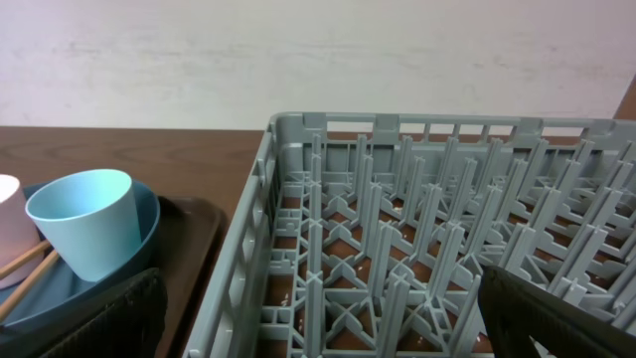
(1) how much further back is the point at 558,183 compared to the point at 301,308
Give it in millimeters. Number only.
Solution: 72
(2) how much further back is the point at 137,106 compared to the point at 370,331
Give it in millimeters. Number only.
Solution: 347
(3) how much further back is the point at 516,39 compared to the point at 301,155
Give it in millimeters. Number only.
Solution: 86
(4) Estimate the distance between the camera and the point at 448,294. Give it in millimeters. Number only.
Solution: 270
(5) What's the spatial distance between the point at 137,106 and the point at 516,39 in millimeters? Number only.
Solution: 672
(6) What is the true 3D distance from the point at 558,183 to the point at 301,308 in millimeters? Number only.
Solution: 300
